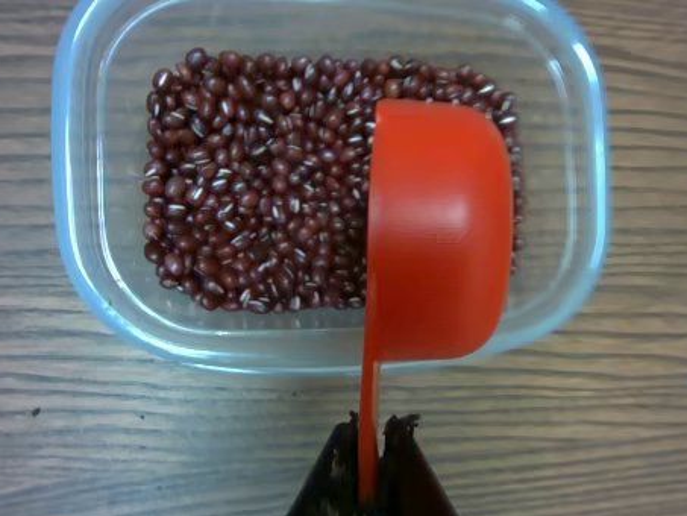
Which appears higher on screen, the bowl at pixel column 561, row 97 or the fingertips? In the image, the bowl at pixel column 561, row 97 appears higher than the fingertips.
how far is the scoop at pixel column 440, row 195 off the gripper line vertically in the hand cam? Move 4.6cm up.
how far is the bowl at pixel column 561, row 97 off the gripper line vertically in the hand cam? Move 5.6cm up.
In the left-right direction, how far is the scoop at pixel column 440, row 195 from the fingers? About 1.1cm right, I think.
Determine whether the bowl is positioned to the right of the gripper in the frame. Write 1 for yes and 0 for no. 1
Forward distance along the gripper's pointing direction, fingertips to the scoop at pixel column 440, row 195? Approximately 1.8cm.
